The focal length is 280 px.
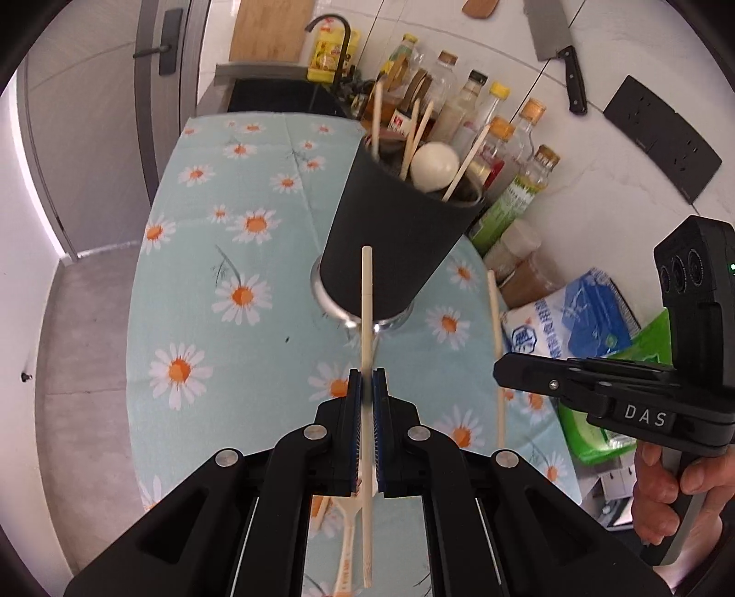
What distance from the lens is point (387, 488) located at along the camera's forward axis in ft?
0.216

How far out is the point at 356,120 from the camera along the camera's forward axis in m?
0.608

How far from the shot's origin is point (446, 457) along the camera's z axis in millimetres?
69

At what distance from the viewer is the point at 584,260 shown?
31.6cm

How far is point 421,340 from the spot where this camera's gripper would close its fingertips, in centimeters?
18.5

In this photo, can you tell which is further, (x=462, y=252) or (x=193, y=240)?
(x=462, y=252)

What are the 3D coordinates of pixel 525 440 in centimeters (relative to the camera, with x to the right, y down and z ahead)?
(18.7, 16.0, 27.6)

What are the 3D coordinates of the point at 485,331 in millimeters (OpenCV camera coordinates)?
(150, 32, 345)

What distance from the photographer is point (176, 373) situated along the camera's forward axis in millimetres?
205

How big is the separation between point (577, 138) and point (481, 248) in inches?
9.62

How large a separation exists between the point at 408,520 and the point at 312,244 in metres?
0.313

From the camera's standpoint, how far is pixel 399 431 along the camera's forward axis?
0.084 meters

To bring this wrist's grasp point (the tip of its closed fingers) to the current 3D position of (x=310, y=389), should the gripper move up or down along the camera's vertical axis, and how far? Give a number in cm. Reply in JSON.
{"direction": "down", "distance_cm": 3.8}

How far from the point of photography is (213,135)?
0.408 m

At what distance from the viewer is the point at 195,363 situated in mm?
216

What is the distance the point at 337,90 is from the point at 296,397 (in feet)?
3.034

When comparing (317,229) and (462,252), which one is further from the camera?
(462,252)

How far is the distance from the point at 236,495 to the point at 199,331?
0.219 metres

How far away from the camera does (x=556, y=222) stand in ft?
1.139

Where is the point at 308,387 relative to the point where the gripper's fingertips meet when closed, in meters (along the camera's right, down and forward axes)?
(-0.053, 0.037, 0.111)

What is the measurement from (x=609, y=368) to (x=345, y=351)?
0.743 ft

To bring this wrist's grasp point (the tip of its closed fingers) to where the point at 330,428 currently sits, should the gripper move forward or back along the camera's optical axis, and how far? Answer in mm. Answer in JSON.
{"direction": "back", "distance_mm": 45}

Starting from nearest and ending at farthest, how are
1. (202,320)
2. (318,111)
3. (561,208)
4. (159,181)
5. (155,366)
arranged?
(155,366) → (202,320) → (561,208) → (318,111) → (159,181)

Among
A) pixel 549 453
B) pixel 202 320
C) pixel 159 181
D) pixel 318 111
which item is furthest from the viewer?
pixel 159 181

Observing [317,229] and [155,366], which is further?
[317,229]

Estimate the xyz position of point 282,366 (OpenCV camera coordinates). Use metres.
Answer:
(-0.078, 0.053, 0.244)

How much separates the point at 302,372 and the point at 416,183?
19.9 cm
